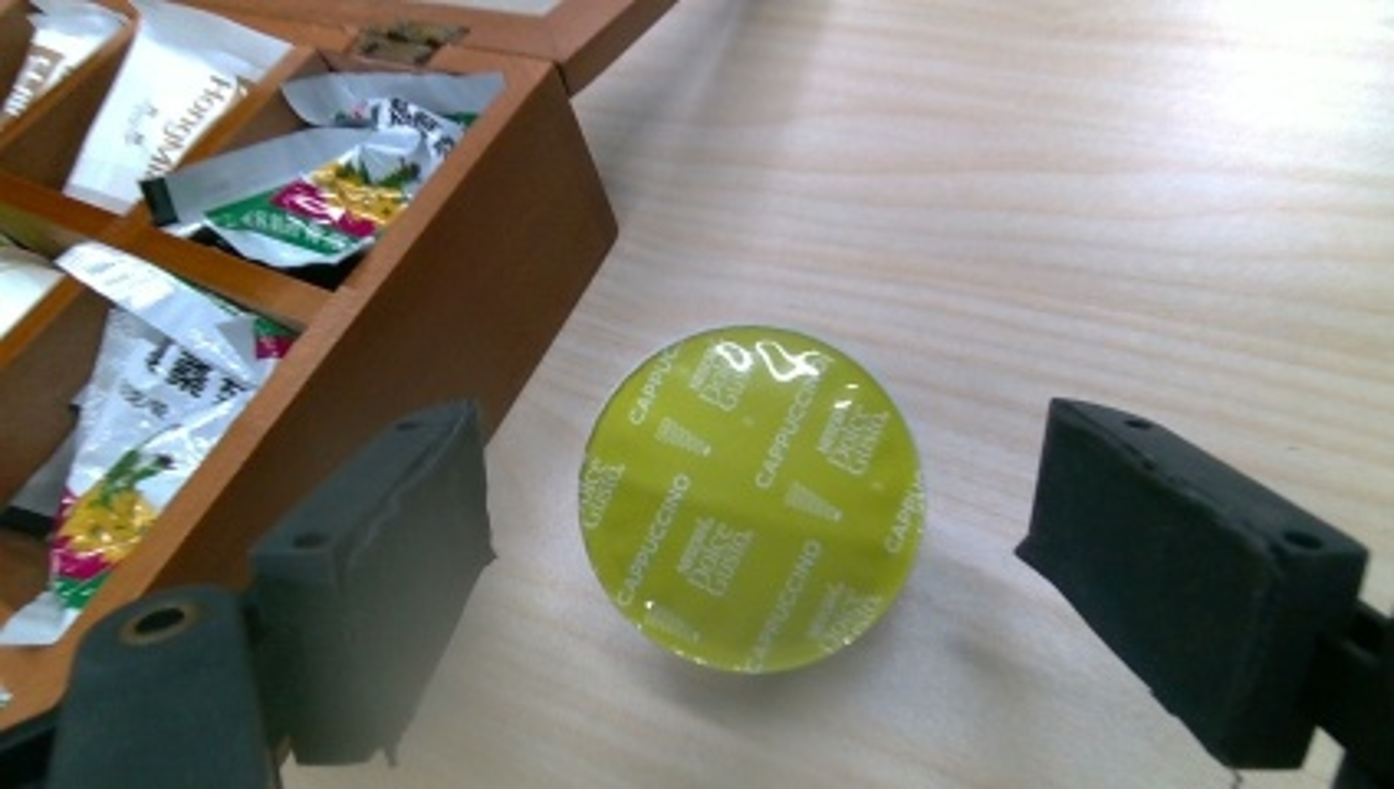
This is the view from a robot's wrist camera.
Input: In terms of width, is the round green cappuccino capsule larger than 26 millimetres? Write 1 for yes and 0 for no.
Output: 1
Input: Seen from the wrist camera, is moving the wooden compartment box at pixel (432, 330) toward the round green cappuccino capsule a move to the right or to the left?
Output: right
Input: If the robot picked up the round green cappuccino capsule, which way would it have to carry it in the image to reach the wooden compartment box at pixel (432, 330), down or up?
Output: up
